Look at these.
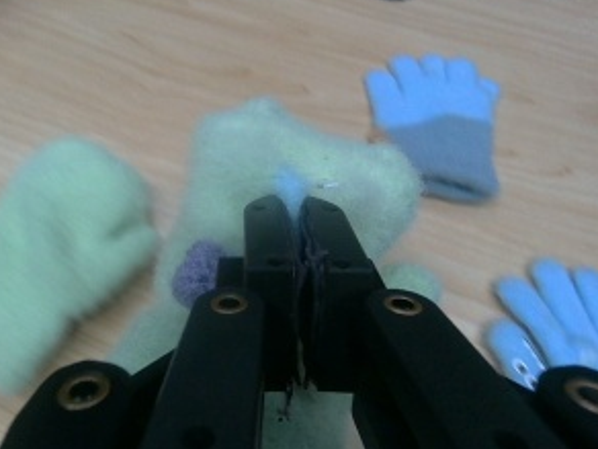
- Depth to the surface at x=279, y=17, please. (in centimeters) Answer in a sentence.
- From where the picture was taken, the surface at x=279, y=17 is about 33.8 centimeters away.
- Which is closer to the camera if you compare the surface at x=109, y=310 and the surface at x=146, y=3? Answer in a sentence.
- Looking at the surface at x=109, y=310 and the surface at x=146, y=3, the camera sits closer to the surface at x=109, y=310.
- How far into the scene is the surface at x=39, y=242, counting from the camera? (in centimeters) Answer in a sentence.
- Judging by eye, the surface at x=39, y=242 is 17.9 centimeters from the camera.
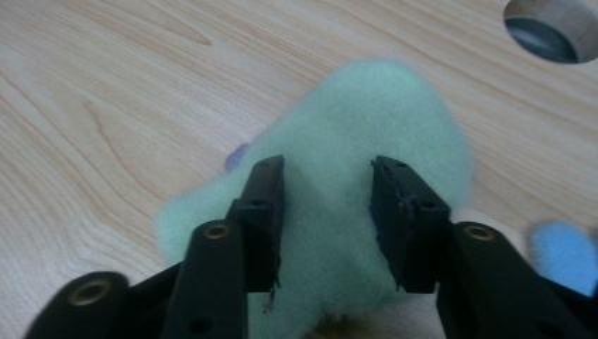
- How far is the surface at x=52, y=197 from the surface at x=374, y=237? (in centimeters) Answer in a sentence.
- The surface at x=52, y=197 and the surface at x=374, y=237 are 12.3 centimeters apart.
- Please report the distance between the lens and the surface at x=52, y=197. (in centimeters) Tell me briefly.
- The surface at x=52, y=197 is at a depth of 12.0 centimeters.
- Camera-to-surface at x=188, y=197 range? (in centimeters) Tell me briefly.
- The scene depth at the surface at x=188, y=197 is 10.1 centimeters.
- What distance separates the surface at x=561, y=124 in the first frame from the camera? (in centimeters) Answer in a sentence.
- Relative to the camera, the surface at x=561, y=124 in the first frame sits at a depth of 31.5 centimeters.
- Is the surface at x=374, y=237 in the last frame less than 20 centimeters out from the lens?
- Yes
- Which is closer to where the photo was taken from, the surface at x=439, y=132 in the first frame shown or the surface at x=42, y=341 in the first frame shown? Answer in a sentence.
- From the camera's viewpoint, the closer of the surface at x=439, y=132 in the first frame shown and the surface at x=42, y=341 in the first frame shown is the surface at x=42, y=341 in the first frame shown.
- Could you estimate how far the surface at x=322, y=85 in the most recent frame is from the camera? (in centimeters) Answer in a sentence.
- From the lens, the surface at x=322, y=85 in the most recent frame is about 13.0 centimeters away.
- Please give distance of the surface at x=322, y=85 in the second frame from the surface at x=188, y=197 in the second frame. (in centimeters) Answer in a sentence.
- A straight line from the surface at x=322, y=85 in the second frame to the surface at x=188, y=197 in the second frame would be 7.0 centimeters long.
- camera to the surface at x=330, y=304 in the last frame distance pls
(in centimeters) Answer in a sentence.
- The depth of the surface at x=330, y=304 in the last frame is 8.8 centimeters.
